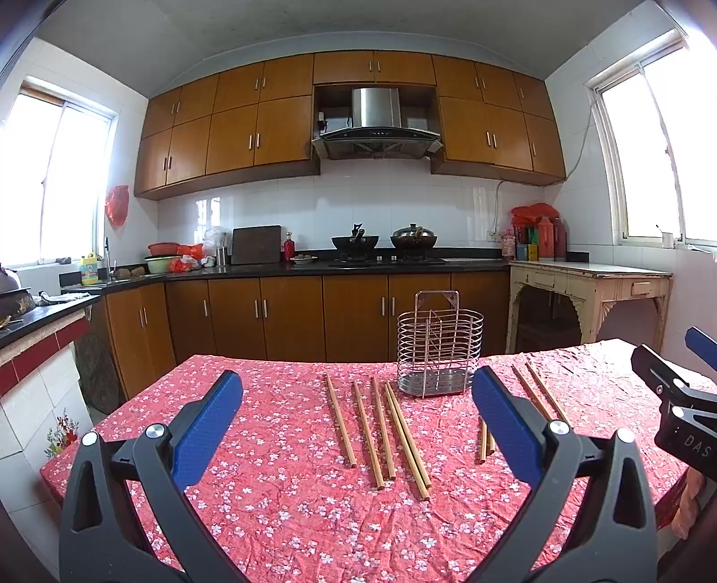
- the surface at (339, 219) z-depth: 208 cm
- farther object (the surface at (339, 517) | the surface at (350, 211)): the surface at (350, 211)
- straight-line distance the surface at (540, 197) to the surface at (350, 211): 174 cm
- the counter seen at (278, 516) distance from viewpoint: 19 cm
